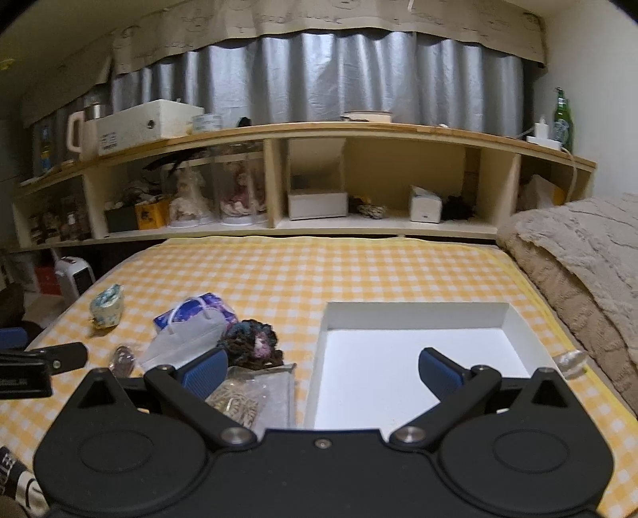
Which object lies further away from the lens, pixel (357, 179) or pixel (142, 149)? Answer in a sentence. Of the two, pixel (357, 179) and pixel (142, 149), the farther is pixel (357, 179).
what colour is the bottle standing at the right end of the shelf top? the bottle is green.
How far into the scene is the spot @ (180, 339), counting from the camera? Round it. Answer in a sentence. The spot @ (180, 339) sits 39 cm from the camera.
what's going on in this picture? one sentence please a black robot gripper is in front of a table with a checkered cloth, an open white box and a pile of small items, with a wooden shelf and a silvery curtain behind.
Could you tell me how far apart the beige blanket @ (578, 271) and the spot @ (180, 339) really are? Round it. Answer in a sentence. In the real scene, the beige blanket @ (578, 271) and the spot @ (180, 339) are separated by 71 cm, point to point.
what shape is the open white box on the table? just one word rectangular
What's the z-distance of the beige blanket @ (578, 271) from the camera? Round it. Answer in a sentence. The beige blanket @ (578, 271) appears at a camera distance of 42 cm.
